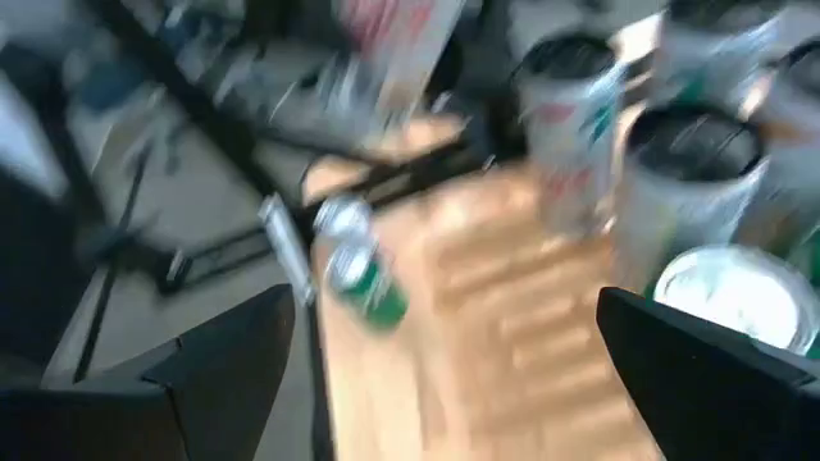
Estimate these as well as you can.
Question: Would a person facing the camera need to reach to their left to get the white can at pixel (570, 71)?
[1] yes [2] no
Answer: [1] yes

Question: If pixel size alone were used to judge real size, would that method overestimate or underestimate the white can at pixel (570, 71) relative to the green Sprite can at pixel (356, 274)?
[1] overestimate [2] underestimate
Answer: [1] overestimate

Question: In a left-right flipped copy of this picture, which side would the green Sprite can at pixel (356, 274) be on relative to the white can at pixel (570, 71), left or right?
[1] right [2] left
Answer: [1] right

